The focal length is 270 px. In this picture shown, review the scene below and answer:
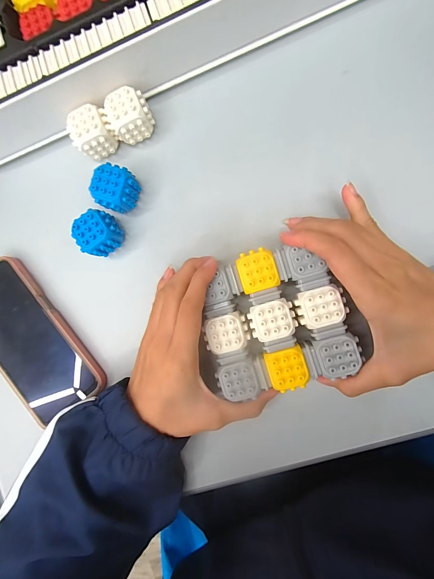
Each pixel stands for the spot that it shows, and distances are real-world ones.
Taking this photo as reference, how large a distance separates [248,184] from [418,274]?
0.156m

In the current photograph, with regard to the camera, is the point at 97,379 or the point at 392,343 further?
the point at 97,379

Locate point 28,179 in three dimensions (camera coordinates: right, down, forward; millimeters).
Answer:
(-208, -122, 299)

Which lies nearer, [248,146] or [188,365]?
[188,365]

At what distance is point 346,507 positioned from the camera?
0.222 meters

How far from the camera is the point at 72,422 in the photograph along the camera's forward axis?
0.225 m

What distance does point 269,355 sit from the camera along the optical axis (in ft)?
0.715

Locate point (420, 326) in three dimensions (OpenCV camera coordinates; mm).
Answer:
(137, 25, 182)

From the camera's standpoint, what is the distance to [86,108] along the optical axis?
0.767 feet

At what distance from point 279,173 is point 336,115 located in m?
0.069

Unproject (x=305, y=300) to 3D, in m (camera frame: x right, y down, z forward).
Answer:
(0.069, 0.009, 0.210)

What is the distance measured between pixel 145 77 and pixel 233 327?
0.227 meters

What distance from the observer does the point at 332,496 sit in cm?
23.0

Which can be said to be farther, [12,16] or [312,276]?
[12,16]

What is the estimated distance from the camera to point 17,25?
9.22 inches

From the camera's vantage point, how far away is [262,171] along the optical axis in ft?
0.824

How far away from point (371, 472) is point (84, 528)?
0.829ft

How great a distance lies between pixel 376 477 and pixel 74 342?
31.3 cm

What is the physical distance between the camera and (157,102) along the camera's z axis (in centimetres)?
25.8

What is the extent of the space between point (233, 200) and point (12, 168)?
24.8cm

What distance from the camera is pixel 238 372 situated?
215 mm
